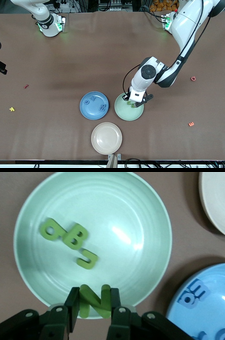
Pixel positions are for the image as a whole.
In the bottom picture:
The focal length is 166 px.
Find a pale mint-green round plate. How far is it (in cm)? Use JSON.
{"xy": [146, 199], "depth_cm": 22.0}
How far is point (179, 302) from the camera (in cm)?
26.5
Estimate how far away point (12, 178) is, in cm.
20.1
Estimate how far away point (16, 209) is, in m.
0.207
